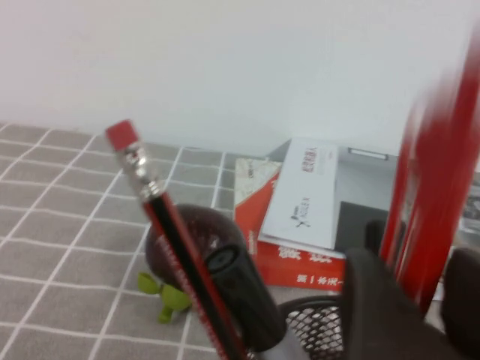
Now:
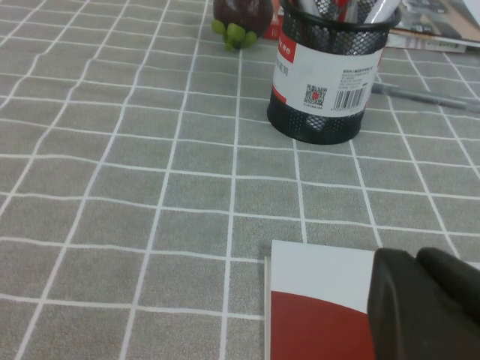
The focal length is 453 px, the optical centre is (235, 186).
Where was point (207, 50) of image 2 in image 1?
[127, 321]
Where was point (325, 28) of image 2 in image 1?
out of view
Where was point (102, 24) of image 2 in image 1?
out of view
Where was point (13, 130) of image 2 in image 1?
out of view
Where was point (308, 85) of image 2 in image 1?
out of view
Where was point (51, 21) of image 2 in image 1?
out of view
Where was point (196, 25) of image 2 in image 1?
[128, 254]
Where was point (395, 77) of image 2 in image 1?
out of view
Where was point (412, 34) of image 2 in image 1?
hidden
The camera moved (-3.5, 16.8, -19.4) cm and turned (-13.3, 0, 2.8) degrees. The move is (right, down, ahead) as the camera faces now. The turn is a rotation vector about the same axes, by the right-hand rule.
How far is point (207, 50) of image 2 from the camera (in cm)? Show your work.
Match in image 1: (127, 321)
Lens distortion: small
With the camera's turn undone = (127, 321) rotated by (13.3, 0, -2.8) degrees = (135, 217)
Disparity in y = 217 - 50 = 167 px
Pixels from centre = 217 - 186 = 31 px
Depth = (focal length * move down - pixels from centre * move ahead) / disparity = (453 * 16.8 - 31 * (-19.4)) / 167 = (7610.4 - (-601.4)) / 167 = 8211.8 / 167 = 49.2 cm
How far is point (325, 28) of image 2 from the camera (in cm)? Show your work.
Match in image 1: out of view, so can't triangulate
Depth ~ 32.0 cm
